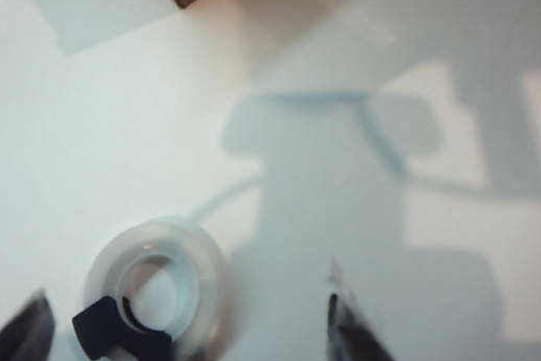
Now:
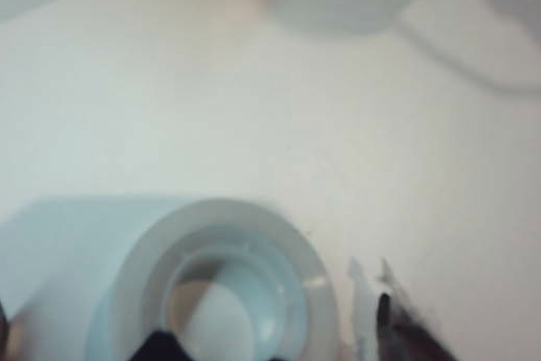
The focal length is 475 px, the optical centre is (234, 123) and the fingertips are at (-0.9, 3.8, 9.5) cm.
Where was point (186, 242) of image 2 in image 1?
[141, 245]
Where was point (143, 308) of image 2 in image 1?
[106, 279]
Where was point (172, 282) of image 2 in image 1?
[131, 266]
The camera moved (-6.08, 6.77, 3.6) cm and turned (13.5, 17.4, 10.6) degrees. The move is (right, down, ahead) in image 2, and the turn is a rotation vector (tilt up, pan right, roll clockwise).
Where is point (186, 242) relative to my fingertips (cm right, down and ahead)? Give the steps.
Match in image 1: (141, 245)
Lens distortion: small
Without the rotation = (141, 245) rotated by (-13.5, -17.4, -10.6) degrees = (0, 432)
Shift in y = 432 - 242 = 190 px
Pixels from centre = 432 - 123 = 309 px
Depth = (focal length * move down - pixels from centre * move ahead) / shift = (475 * 6.77 - 309 * 3.6) / 190 = (3215.75 - 1112.4) / 190 = 2103.35 / 190 = 11.1 cm
Right of the camera = (x - centre x) * depth / focal length = (186 - 234) * 11.1 / 475 = -1.1 cm
Down from the camera = (y - centre y) * depth / focal length = (242 - 123) * 11.1 / 475 = 2.8 cm
Offset = (right, down, depth) - fingertips = (-1.1, 2.8, 11.1) - (-0.9, 3.8, 9.5) = (-0.2, -1.0, 1.6) cm
Would the fingertips close on that exact spot? no
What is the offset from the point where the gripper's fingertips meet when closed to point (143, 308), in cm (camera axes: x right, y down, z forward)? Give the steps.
Match in image 1: (106, 279)
Lens distortion: small
Without the rotation = (106, 279) rotated by (-13.5, -17.4, -10.6) degrees = (-45, 496)
Shift in x = -45 - 143 = -188 px
Pixels from centre = -45 - 234 = -279 px
Depth = (focal length * move right - pixels from centre * move ahead) / shift = (475 * (-6.08) - (-279) * 3.6) / (-188) = (-2888 - (-1004.4)) / (-188) = -1883.6 / (-188) = 10.0 cm
Right of the camera = (x - centre x) * depth / focal length = (143 - 234) * 10.0 / 475 = -1.9 cm
Down from the camera = (y - centre y) * depth / focal length = (308 - 123) * 10.0 / 475 = 3.9 cm
Offset = (right, down, depth) - fingertips = (-1.9, 3.9, 10.0) - (-0.9, 3.8, 9.5) = (-1.0, 0.1, 0.5) cm
Would the fingertips close on that exact spot? yes
